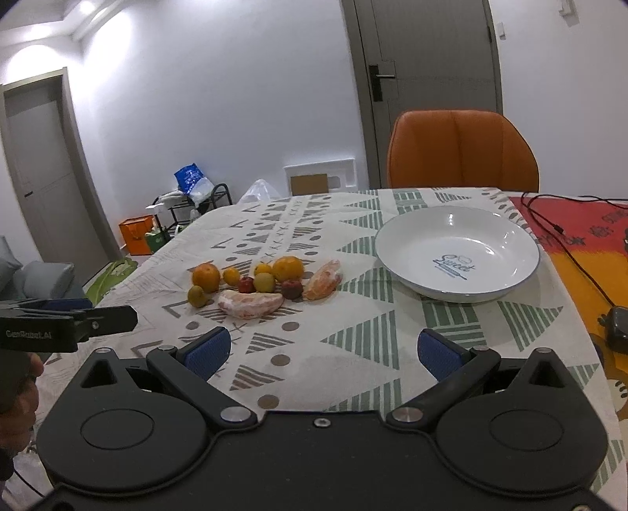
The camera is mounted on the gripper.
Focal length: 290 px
Which way should the camera turn, right or left, for the white plate located at x=450, y=252 to still be visible after whatever is at the centre of the current view has left the frame?
Options: right | left
Answer:
right
If an object sitting exactly at the photo's centre swapped places with the white plate located at x=450, y=252, which way would that object move, left or right?
Options: left | right
Answer:
right
